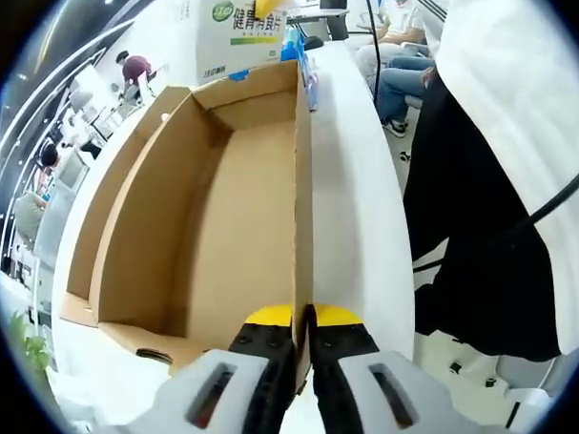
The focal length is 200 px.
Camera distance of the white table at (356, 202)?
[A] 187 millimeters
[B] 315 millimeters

A

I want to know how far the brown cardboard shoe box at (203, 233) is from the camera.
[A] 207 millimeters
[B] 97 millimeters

A

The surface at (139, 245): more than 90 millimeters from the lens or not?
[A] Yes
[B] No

A

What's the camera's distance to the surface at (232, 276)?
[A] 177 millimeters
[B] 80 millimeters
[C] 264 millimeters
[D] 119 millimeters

A

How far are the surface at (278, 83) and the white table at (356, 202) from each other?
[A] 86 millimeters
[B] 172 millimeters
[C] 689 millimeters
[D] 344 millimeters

B

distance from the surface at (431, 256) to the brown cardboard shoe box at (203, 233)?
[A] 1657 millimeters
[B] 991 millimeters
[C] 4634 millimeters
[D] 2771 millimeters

B

